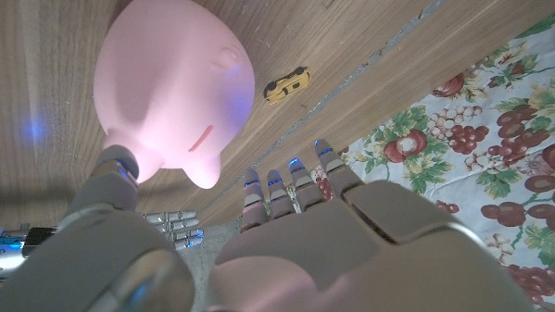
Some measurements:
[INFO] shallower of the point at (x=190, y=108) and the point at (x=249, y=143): the point at (x=190, y=108)
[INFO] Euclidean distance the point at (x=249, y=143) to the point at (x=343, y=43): 23.7 centimetres
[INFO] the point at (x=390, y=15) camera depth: 26.9 centimetres
